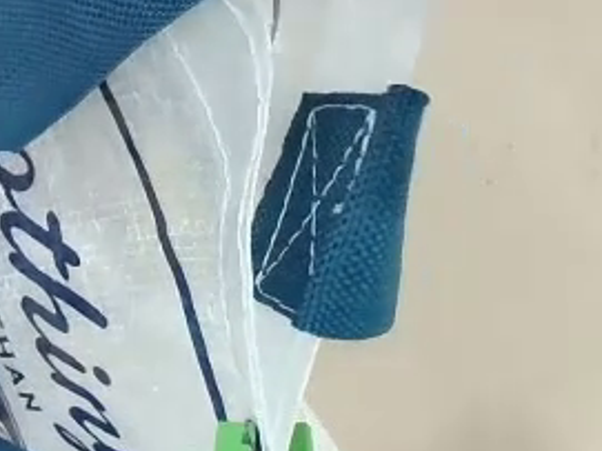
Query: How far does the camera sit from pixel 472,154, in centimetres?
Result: 48.0
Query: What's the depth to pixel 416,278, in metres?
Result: 0.469
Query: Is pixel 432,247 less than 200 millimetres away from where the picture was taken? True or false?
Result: false
